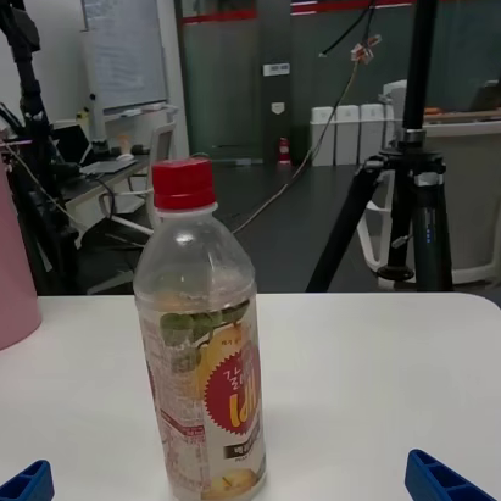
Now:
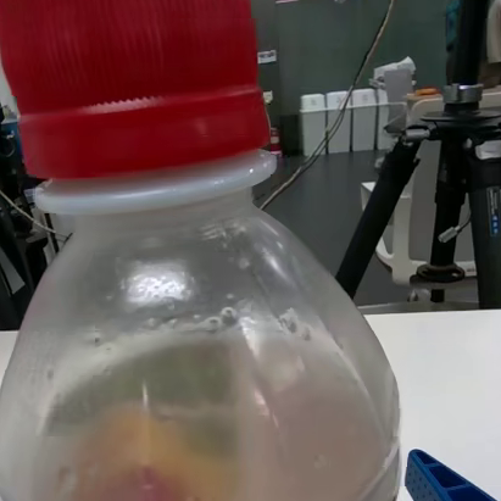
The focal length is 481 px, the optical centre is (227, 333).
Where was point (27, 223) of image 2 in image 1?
[65, 218]
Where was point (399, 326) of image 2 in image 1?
[337, 301]
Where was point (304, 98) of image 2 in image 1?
[314, 110]
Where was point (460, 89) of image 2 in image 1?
[407, 132]
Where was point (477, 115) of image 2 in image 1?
[421, 151]
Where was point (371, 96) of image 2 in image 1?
[379, 111]
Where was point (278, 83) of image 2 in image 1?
[290, 95]
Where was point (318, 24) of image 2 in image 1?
[331, 40]
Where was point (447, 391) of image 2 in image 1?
[355, 338]
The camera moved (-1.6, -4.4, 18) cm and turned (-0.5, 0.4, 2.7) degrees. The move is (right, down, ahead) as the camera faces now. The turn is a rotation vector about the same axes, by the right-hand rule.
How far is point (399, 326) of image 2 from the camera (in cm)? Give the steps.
In image 1: (337, 301)
Lens distortion: small
Corrected for the turn = (337, 301) rotated by (0.5, -0.4, -2.7) degrees = (332, 292)
Shift in x = 332 - 399 = -67 px
Pixels from centre = 332 - 227 = 105 px
Depth = (focal length · move right - pixels from centre · move ahead) / shift = (481 · (-1.6) - 105 · 18) / (-67) = (-769.6 - 1890) / (-67) = -2659.6 / (-67) = 39.7 cm
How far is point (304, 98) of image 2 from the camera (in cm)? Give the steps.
In image 1: (314, 110)
Lens distortion: small
Corrected for the turn = (314, 110) rotated by (0.5, -0.4, -2.7) degrees = (300, 101)
Shift in x = 300 - 304 = -4 px, too small to triangulate
Depth ≈ 603.0 cm
